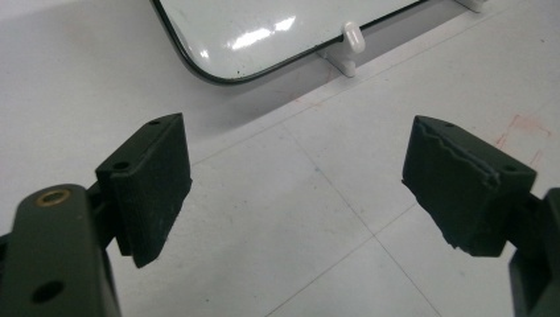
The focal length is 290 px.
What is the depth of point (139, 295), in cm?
13.2
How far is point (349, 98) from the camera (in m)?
0.208
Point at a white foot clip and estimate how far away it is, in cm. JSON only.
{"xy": [338, 52], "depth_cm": 21.0}
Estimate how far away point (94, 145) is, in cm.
17.6
